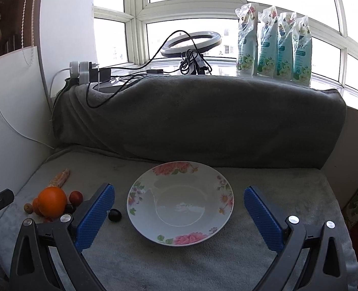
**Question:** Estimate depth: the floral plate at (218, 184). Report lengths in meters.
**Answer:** 0.278

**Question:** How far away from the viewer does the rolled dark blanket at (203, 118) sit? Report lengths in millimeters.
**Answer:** 293

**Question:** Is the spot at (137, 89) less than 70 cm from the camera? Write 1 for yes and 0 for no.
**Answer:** 1

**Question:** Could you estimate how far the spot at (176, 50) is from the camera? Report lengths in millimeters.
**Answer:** 477

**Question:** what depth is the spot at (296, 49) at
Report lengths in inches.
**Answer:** 11.9

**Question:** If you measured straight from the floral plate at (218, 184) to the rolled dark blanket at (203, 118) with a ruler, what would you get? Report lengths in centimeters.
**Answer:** 12.8

